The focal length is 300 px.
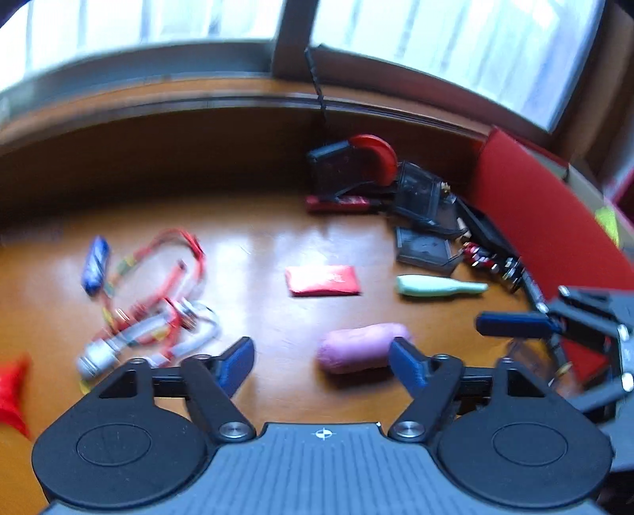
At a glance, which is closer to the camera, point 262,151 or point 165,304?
point 165,304

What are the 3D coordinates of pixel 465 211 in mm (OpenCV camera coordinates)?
(170, -72, 322)

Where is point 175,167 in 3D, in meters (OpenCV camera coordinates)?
(-0.151, -0.105, 0.262)

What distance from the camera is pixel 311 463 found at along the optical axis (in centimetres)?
4.5

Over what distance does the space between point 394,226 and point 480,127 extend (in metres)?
0.29

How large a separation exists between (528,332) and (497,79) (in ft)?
2.43

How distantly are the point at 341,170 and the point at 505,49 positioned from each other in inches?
25.91

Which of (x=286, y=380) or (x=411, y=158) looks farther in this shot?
(x=411, y=158)

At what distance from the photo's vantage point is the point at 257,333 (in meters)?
0.19

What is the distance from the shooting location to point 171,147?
0.804 ft

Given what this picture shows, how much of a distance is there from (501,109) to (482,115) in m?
0.06

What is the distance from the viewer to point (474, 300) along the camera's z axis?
0.26 metres

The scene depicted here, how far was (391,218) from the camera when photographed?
313 millimetres

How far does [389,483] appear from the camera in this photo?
0.04 metres

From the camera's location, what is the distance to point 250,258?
0.771 feet

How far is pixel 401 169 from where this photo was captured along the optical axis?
1.001 ft

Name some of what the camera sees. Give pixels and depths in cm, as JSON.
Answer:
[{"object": "carabiner", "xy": [143, 329], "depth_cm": 16.7}, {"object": "purple soft roll", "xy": [352, 352], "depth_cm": 17.2}, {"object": "blue battery", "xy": [94, 265], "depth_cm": 18.0}, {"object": "red-walled container", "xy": [534, 206], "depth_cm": 28.3}, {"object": "wooden table", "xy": [258, 246], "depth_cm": 24.6}]

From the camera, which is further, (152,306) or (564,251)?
(564,251)
